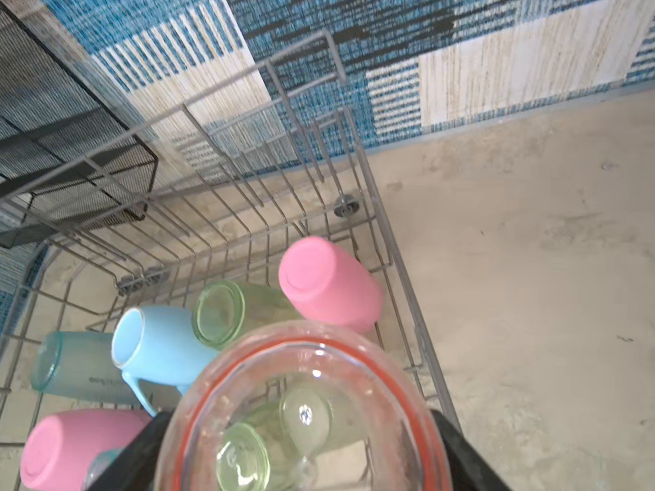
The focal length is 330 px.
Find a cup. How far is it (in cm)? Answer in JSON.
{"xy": [333, 290], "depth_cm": 27.6}
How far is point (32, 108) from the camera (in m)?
0.525
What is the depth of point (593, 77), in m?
0.436
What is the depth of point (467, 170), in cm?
44.6
